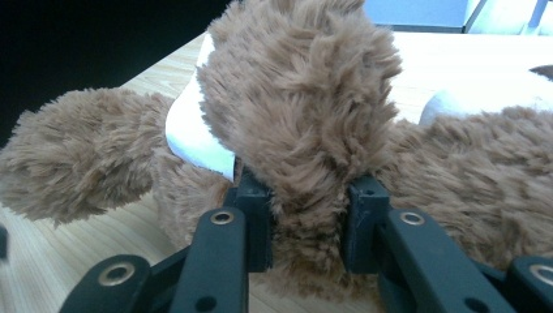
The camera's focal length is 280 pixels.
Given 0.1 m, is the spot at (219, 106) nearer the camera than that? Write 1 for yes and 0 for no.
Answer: 1
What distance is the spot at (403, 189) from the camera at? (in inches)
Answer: 3.7 in
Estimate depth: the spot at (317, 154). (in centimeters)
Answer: 7.8 cm
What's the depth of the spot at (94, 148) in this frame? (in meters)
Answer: 0.157 m
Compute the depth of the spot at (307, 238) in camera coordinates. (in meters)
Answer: 0.082 m
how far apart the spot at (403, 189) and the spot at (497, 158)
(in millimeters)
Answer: 30 mm
